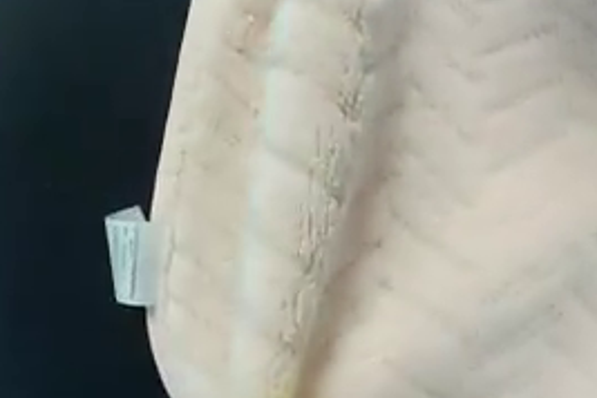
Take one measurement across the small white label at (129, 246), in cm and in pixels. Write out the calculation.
Physical size ≈ 3.8 cm
Edges: (125, 210), (137, 307)
Size in the image = √((137 - 125)² + (307 - 210)²) = 98 px
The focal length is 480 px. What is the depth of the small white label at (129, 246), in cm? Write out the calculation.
Distance from the camera = focal length × physical size / size in the image = 480 × 3.8 / 98 = 18.6 cm
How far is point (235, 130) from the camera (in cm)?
14.4
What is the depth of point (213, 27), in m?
0.150
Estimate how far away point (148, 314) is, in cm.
18.0
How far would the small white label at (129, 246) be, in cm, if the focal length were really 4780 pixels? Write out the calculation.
Distance from the camera = focal length × physical size / size in the image = 4780 × 3.8 / 98 = 185.3 cm
